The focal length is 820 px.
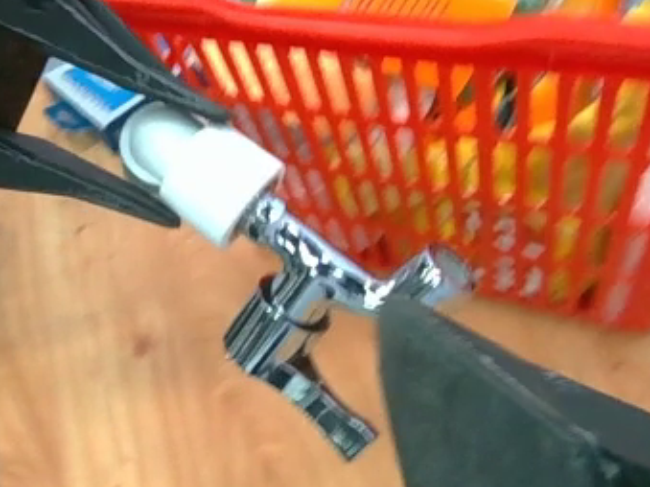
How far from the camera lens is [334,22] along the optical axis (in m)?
0.349

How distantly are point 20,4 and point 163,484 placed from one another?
33.3 cm

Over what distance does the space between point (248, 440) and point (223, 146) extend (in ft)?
0.889

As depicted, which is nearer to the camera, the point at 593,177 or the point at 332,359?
the point at 593,177

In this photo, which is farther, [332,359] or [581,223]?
[332,359]

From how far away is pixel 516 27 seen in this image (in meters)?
0.325

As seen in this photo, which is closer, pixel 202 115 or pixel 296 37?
pixel 202 115

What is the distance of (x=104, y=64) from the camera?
0.840 ft

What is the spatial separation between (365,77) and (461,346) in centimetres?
30.2

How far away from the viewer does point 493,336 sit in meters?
0.524

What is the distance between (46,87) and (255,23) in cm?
41.6

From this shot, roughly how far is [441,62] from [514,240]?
146mm

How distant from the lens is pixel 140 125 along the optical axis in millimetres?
277

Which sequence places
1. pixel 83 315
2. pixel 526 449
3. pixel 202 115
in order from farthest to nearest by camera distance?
pixel 83 315 → pixel 202 115 → pixel 526 449

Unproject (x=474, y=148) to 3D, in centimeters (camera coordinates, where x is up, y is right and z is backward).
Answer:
(4.6, 6.9, -41.7)

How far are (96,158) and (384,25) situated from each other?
40.1cm

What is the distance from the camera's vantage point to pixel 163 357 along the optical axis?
0.545 m

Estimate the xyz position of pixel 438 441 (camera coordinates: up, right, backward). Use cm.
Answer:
(-2.9, 1.6, -12.8)

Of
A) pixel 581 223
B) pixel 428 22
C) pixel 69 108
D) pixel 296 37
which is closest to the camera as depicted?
pixel 428 22

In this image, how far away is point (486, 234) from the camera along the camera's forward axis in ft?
1.534

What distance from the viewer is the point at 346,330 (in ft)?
1.771

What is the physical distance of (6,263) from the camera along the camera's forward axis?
24.43 inches

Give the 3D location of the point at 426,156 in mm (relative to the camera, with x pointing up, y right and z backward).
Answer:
(43, 48, -426)
